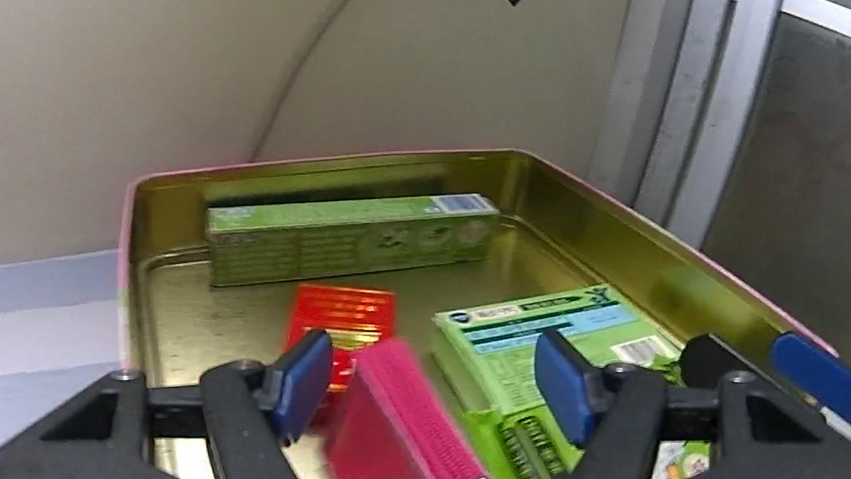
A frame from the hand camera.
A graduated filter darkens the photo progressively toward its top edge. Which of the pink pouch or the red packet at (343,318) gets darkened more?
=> the red packet
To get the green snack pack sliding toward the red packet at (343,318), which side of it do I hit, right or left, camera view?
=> right
